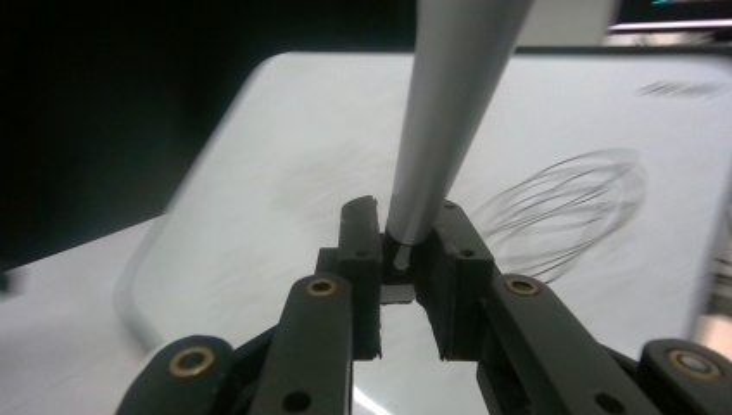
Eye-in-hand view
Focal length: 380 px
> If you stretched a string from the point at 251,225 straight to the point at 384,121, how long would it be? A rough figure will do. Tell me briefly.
Around 0.13m, point to point.
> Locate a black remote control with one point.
I can't spot any black remote control.
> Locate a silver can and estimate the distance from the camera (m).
I can't see the silver can here.
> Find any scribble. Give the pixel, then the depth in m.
570,206, 0.19m
